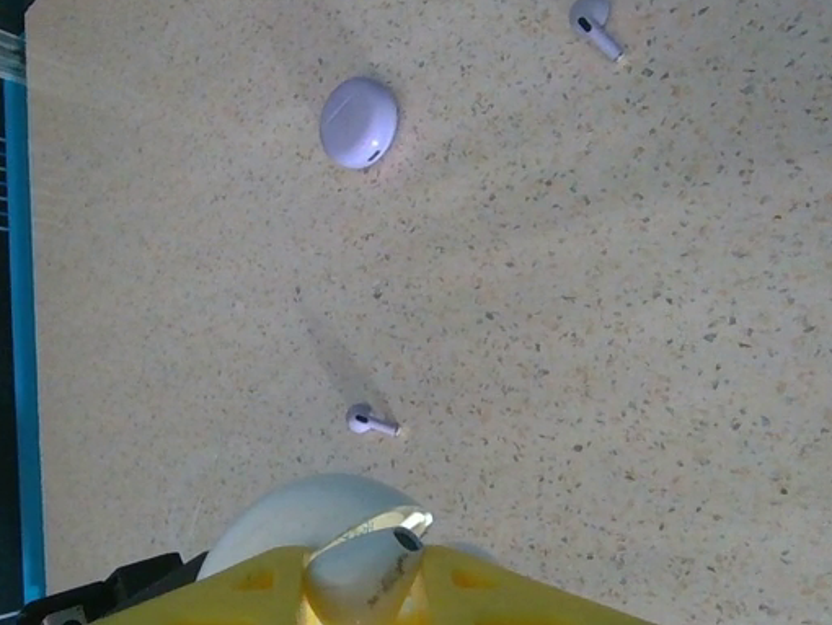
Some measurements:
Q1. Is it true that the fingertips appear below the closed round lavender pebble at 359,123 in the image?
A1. yes

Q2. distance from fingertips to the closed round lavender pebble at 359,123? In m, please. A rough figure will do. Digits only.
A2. 0.30

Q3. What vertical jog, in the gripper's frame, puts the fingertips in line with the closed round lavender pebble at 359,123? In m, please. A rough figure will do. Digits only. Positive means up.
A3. 0.03

